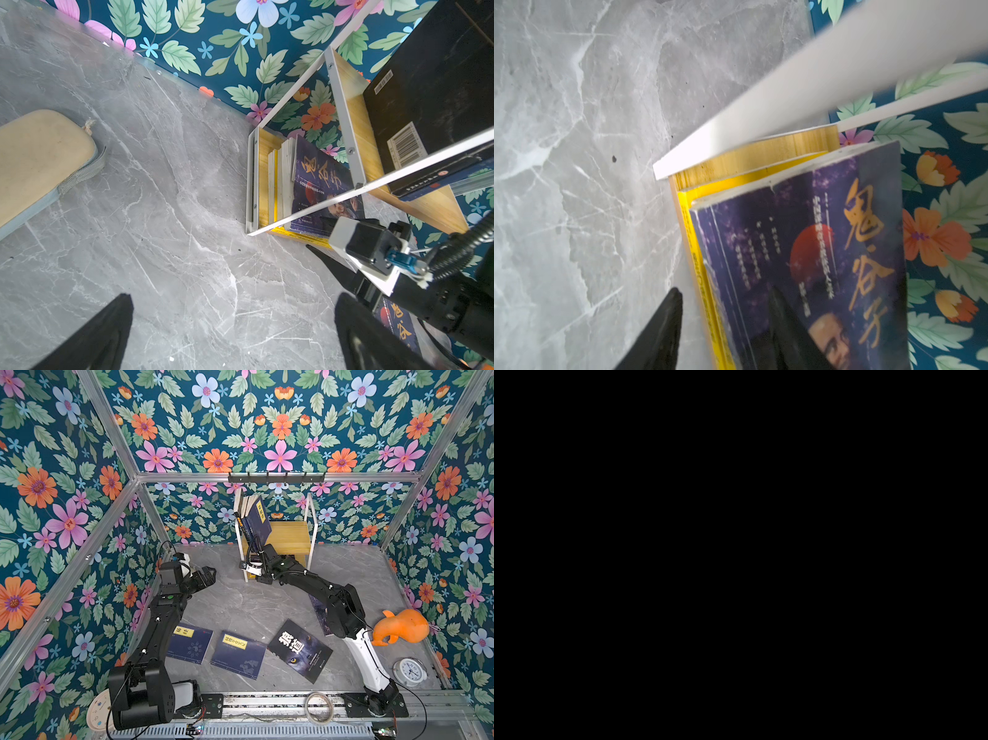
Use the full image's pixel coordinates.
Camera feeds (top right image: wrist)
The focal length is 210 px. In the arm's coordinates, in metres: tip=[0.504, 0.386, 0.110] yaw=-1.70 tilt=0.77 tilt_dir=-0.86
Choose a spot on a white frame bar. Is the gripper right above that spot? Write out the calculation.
White frame bar: pixel (830, 80)
Going straight down, the gripper lands at: (720, 297)
Error right in the picture ≈ -0.018 m (measured in the arm's xy plane; from this camera angle, the point appears right of the landing spot)
Error up in the picture ≈ 0.061 m
Picture right, in the arm's axes = (cos(yaw), sin(yaw)) = (cos(-1.70), sin(-1.70)) = (-0.129, -0.992)
Picture up, in the arm's axes = (-sin(yaw), cos(yaw)) = (0.992, -0.129)
Move = error right * picture right + error up * picture up = -0.018 * (-0.129, -0.992) + 0.061 * (0.992, -0.129) = (0.063, 0.010) m
New position = tip + move = (0.504, 0.386) + (0.063, 0.010) = (0.567, 0.396) m
Length of the move = sqrt(0.063^2 + 0.010^2) = 0.064 m
Lined up (within 0.02 m)? 0.064 >= 0.02, so no
